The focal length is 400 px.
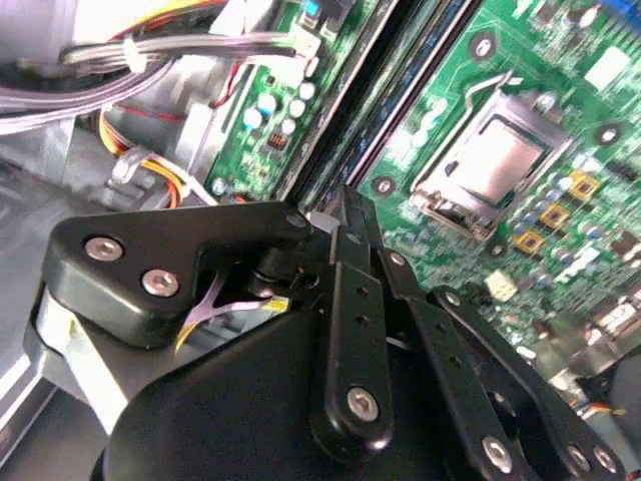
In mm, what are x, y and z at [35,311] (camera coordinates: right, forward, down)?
(-58, 81, 15)

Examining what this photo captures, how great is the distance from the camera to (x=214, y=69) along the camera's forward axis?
0.192 m

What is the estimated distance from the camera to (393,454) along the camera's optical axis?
6.7 cm

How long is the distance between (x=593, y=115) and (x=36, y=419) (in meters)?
0.289

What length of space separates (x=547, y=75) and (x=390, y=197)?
8.8cm

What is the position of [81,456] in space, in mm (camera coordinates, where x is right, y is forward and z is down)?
(-111, 183, 103)

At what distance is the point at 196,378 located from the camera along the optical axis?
0.064 metres

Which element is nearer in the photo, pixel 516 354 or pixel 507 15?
pixel 516 354

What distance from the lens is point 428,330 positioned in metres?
0.093

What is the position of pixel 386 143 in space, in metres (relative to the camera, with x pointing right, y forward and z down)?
(0.032, 0.192, -0.045)

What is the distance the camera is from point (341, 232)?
126 mm

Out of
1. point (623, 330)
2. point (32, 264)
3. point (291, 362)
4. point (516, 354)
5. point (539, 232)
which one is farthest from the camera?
point (623, 330)

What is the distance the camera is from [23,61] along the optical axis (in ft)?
0.394

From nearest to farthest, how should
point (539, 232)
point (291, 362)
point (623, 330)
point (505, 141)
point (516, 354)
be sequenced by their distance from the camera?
point (291, 362), point (516, 354), point (505, 141), point (539, 232), point (623, 330)

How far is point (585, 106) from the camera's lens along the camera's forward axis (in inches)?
7.02

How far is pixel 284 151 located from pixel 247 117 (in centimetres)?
2.3

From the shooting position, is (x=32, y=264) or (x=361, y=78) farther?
(x=361, y=78)

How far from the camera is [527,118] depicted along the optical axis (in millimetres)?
178

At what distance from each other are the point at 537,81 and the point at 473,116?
0.030m

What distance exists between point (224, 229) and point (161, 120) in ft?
0.442

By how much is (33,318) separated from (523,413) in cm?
11.3

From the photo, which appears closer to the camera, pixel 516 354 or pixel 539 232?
pixel 516 354

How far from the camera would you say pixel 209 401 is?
6.1 centimetres
